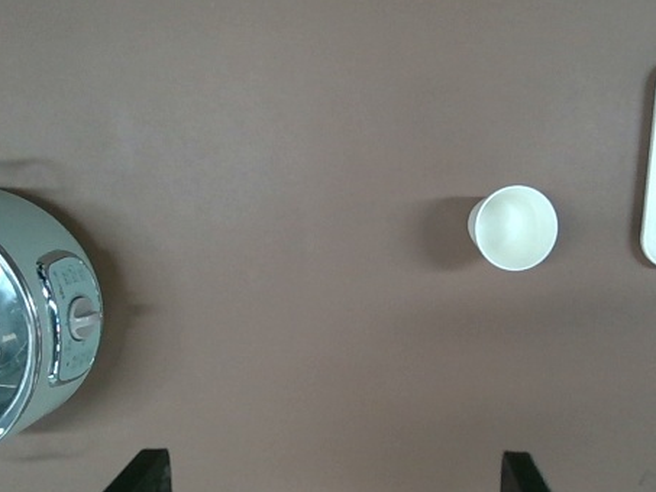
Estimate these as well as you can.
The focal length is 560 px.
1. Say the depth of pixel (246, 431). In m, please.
Somewhere near 0.618 m.
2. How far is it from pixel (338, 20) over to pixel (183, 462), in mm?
Around 500 mm, point to point.
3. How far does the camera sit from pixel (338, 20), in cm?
57.5 cm or so.
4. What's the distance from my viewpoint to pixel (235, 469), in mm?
623 mm, roughly.
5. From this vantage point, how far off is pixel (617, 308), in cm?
Roughly 58.6 cm from the viewpoint.
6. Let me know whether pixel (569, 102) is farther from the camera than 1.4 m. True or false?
False.
